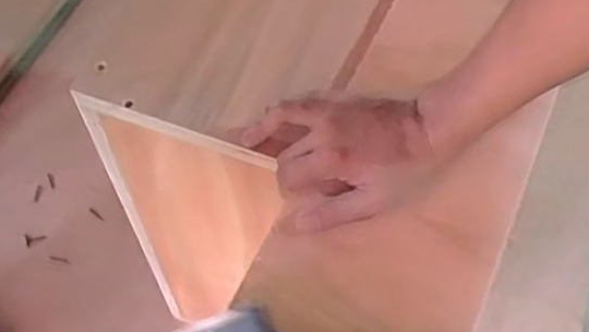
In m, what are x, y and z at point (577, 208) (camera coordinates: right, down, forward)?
(0.557, 0.083, 1.307)

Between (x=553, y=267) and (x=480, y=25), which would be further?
(x=553, y=267)

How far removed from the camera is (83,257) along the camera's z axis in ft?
3.988

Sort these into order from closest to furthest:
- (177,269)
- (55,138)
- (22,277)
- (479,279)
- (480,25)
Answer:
1. (479,279)
2. (480,25)
3. (177,269)
4. (22,277)
5. (55,138)

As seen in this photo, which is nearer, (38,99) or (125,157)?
(125,157)

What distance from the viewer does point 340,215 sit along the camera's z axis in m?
0.490

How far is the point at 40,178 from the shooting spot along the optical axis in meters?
1.268

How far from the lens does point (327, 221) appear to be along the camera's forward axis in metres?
0.492

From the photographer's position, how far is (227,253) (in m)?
0.774

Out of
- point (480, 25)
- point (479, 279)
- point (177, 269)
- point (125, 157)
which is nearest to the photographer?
point (479, 279)

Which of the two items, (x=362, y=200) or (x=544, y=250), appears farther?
(x=544, y=250)

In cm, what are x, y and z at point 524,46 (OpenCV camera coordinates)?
(13.5, -7.0, 39.1)

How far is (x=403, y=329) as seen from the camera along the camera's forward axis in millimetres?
466

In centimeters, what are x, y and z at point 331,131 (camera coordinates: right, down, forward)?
(2.8, -2.6, 51.1)

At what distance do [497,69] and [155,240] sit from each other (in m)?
0.556

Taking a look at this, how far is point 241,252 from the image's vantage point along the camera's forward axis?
2.468ft

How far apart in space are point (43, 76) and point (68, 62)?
0.056 metres

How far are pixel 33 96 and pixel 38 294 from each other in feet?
1.304

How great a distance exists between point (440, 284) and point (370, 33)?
0.242 m

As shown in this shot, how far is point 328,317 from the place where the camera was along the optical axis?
1.538 feet

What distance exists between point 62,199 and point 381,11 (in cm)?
85.2

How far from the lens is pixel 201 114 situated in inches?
22.37

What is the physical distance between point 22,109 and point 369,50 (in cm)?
93.5
